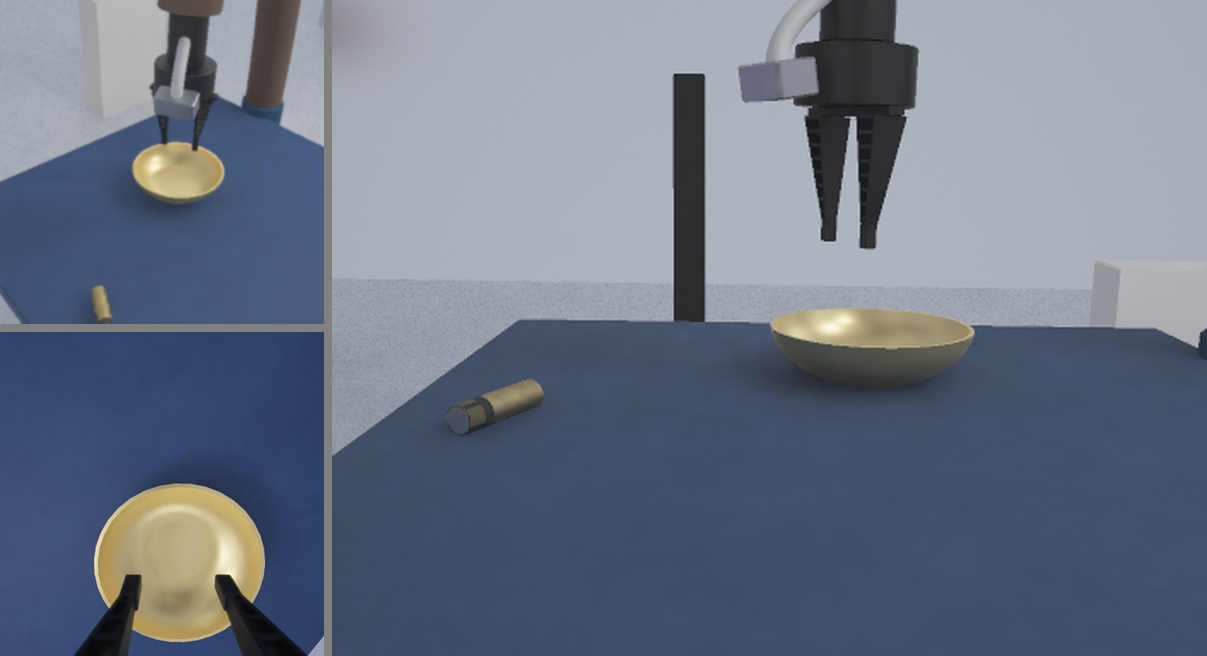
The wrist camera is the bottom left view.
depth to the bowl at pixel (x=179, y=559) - 7.9 inches
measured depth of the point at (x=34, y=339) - 6.7 inches
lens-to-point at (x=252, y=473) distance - 7.5 inches
